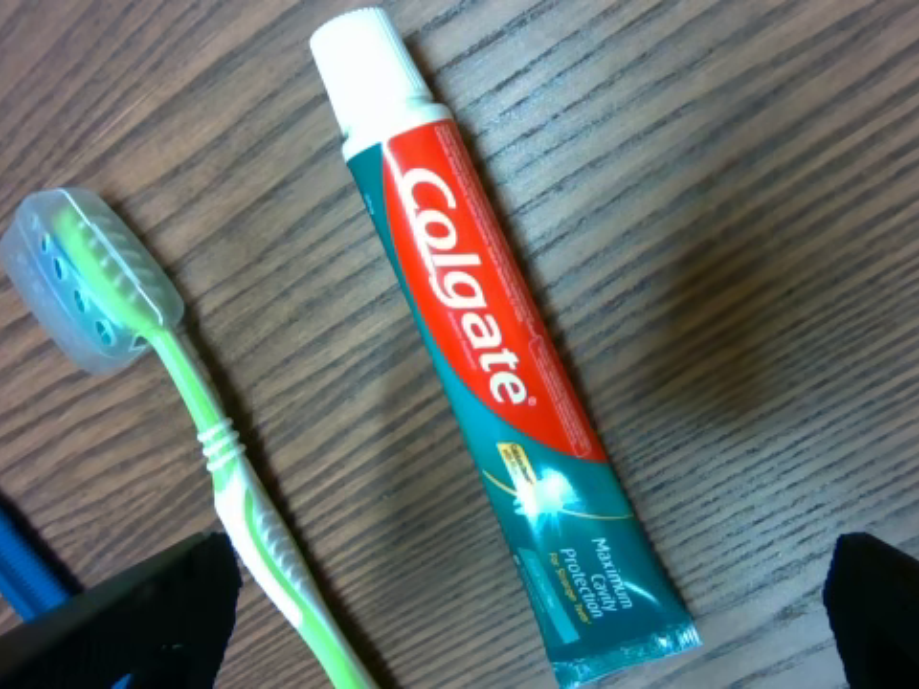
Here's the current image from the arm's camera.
<question>Advance the TCP 3 cm along its approach direction: would it remain short of the green toothbrush? Reply YES or NO.</question>
<answer>YES</answer>
<question>Project the fingertip-to-toothpaste tube vector onto the approach axis: how long is it in centimeters?</question>
<answer>2.5</answer>
<question>Give the lateral move that would center the gripper on the green toothbrush. Give it in centimeters. Use signs: + is right.</question>
<answer>-8.9</answer>
<question>How much should the claw move across and up or down to aim at the toothpaste tube in centimeters? Use signs: + is right and up.</question>
<answer>[2.0, -4.0]</answer>
<question>Operator here: in the gripper camera, should I jog up or down to aim at the green toothbrush?</question>
<answer>up</answer>
